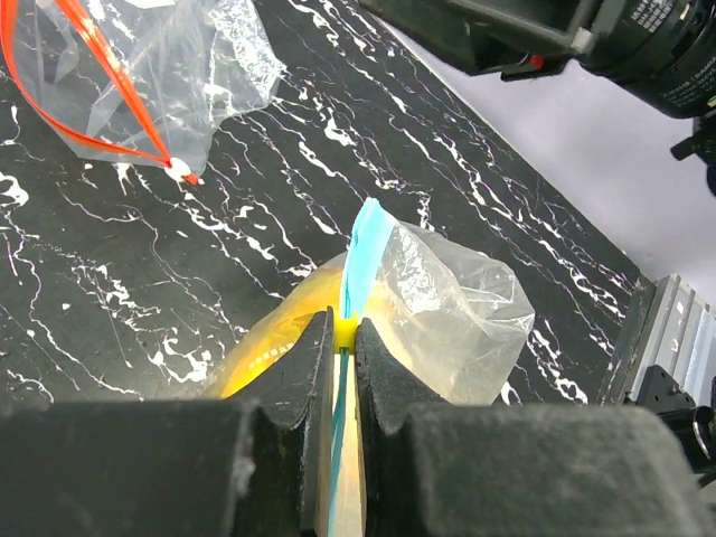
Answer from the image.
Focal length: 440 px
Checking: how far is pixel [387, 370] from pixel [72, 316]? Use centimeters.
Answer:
About 29.5cm.
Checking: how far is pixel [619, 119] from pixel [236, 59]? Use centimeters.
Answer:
About 49.3cm.
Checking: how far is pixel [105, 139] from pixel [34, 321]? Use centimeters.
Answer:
About 17.2cm.
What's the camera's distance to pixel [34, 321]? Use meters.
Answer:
About 0.296m.
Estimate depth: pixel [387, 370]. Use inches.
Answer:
About 3.7in.
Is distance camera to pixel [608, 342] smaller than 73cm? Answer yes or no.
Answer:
Yes.
